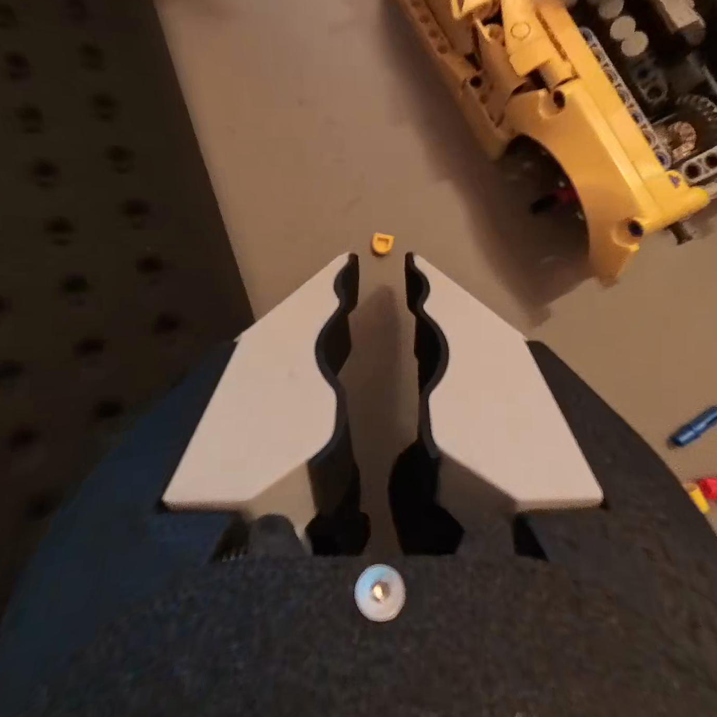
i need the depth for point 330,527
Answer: 16.2 cm.
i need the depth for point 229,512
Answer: 6.8 cm.
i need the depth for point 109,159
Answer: 14.7 cm.
